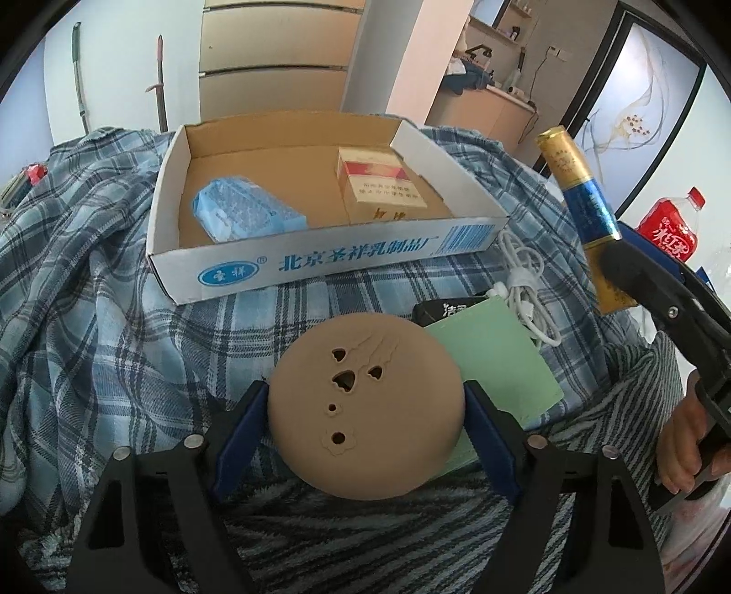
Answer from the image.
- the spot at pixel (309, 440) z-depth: 9.1 cm
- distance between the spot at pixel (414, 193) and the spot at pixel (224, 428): 19.8 cm
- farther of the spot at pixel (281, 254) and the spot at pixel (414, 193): the spot at pixel (414, 193)
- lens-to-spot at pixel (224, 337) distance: 13.2 cm
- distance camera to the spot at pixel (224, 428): 7.7 cm
